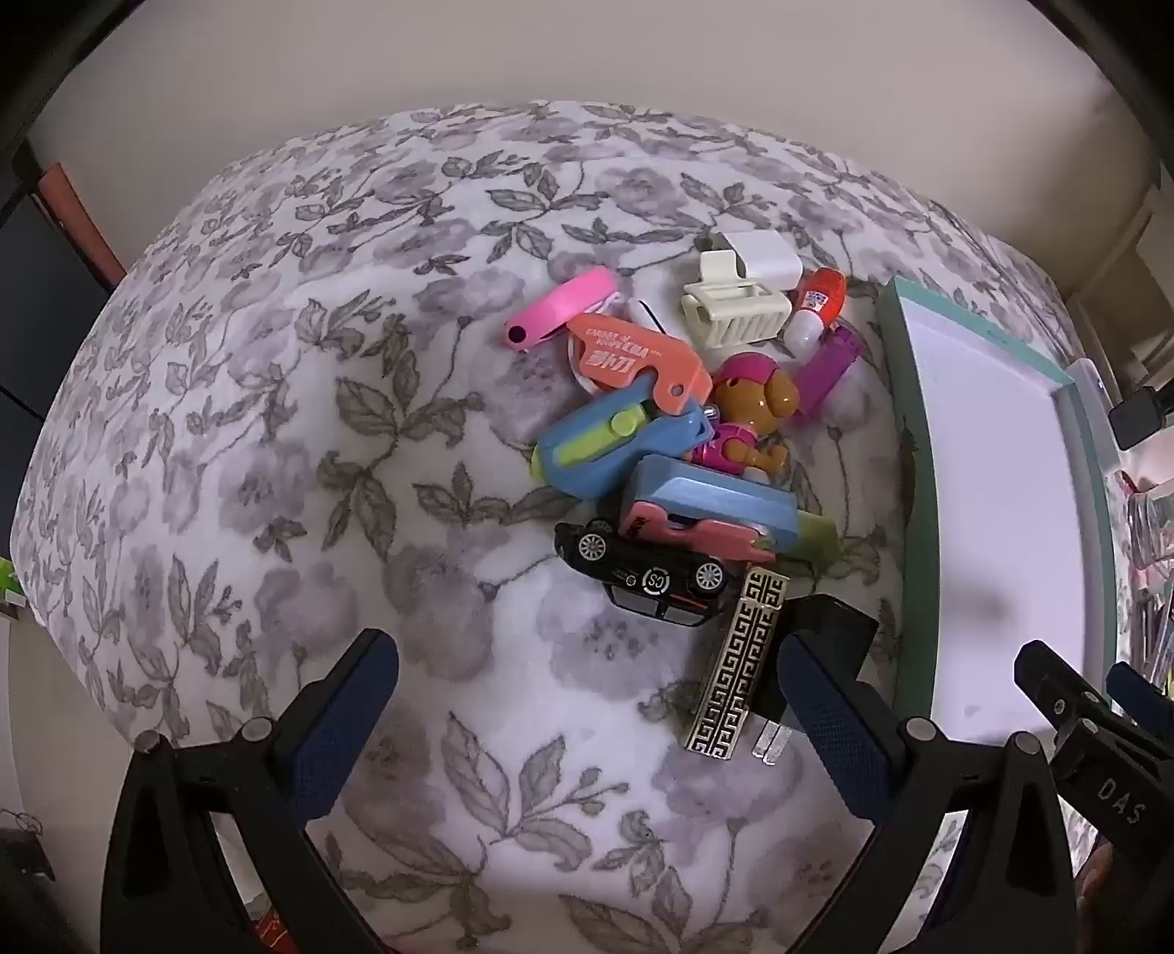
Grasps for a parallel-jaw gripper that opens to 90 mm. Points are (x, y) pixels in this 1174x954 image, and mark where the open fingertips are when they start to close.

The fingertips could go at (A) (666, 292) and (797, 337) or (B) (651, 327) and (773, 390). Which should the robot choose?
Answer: A

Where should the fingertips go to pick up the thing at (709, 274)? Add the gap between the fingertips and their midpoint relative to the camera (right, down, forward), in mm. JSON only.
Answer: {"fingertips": [[690, 269], [797, 331]], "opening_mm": 72, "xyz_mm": [91, -118, 229]}

